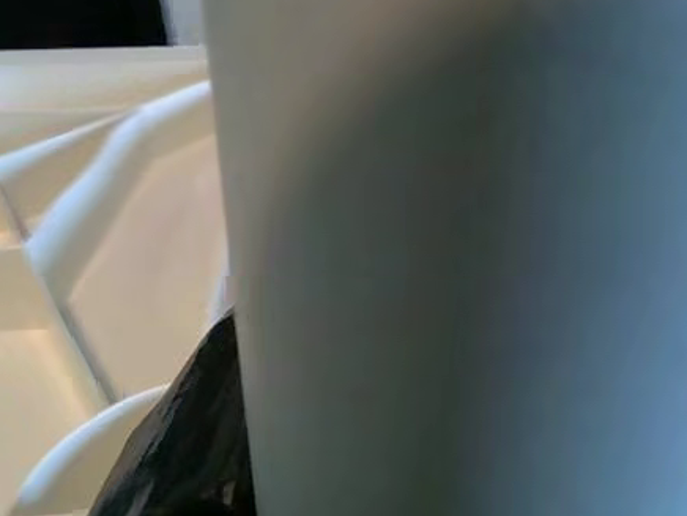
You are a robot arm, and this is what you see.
Q: Depth estimate for pixel column 341, row 212, please. I need it in centimeters. A rough figure will do. Just the number.
A: 5
Q: Please report the distance between the lens and pixel column 509, row 245. I need it in centimeters. A rough figure will do. Just the number.
A: 5
Q: Under 2 centimetres from the camera, pixel column 538, row 144?
A: no
Q: Distance of pixel column 509, row 245 relative to pixel column 180, row 392? I need it in centimeters. A rough figure will do. Just the number.
A: 4
Q: Which sits in front relative to the camera, pixel column 180, row 392 or pixel column 648, row 220?
A: pixel column 648, row 220
